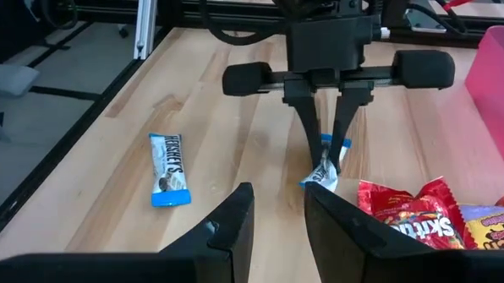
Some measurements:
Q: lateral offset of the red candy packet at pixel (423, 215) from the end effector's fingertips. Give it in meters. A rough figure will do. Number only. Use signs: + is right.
+0.12
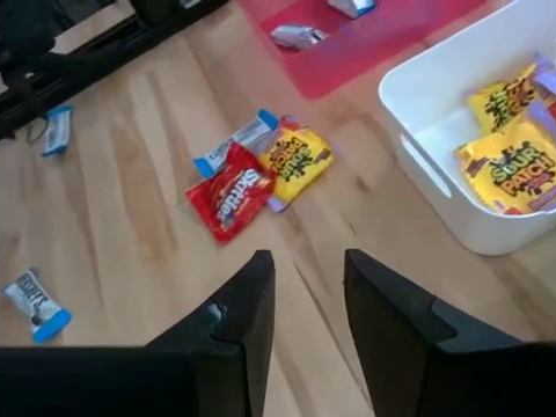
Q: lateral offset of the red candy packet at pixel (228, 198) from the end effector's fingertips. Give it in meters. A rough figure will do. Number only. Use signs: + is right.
-0.06
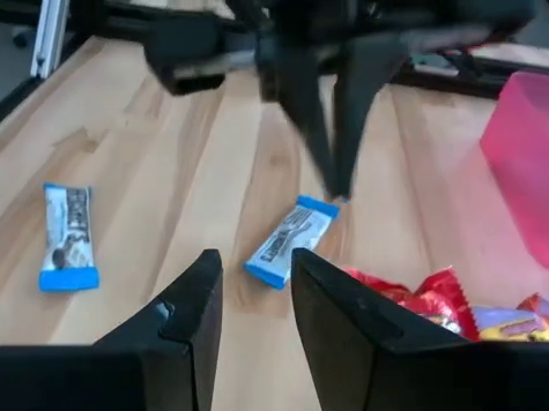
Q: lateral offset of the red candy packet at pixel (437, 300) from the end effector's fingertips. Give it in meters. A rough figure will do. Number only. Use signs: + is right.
+0.11
